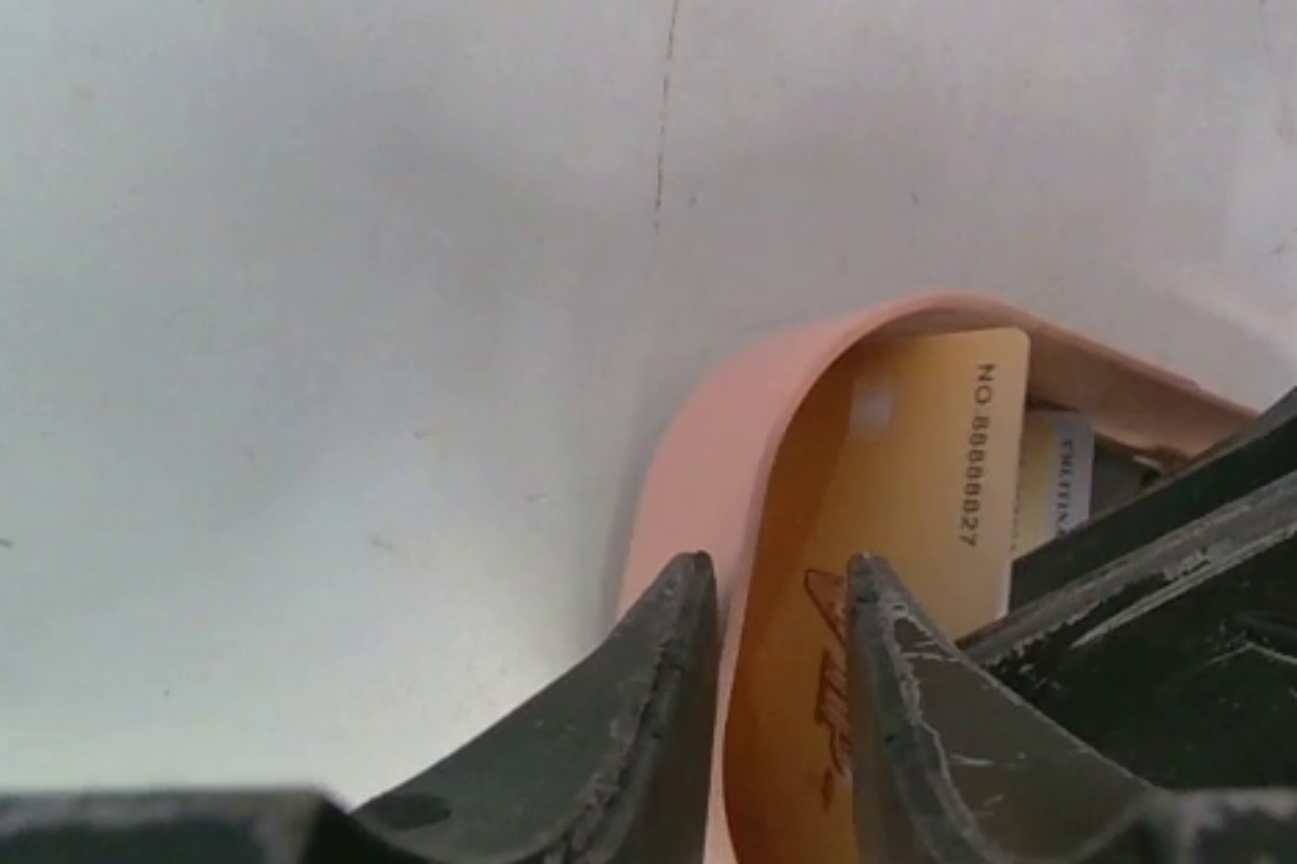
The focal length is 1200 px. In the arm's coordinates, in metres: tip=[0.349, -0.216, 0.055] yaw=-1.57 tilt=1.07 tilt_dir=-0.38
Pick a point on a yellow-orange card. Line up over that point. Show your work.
Yellow-orange card: at (904, 437)
Where the gripper would land: (613, 575)
Offset right in the image: about 0.034 m
Offset up in the image: about 0.021 m
Image right, in the arm's axes = (cos(yaw), sin(yaw)) = (cos(-1.57), sin(-1.57)) = (0.001, -1.000)
Image up, in the arm's axes = (-sin(yaw), cos(yaw)) = (1.000, 0.001)
Move = offset right * image right + offset up * image up = 0.034 * (0.001, -1.000) + 0.021 * (1.000, 0.001) = (0.021, -0.034) m
New position = tip + move = (0.349, -0.216) + (0.021, -0.034) = (0.370, -0.250) m
Distance to move = sqrt(0.021^2 + (-0.034)^2) = 0.040 m
Lined up before moving (within 0.02 m)? 0.040 >= 0.02, so no
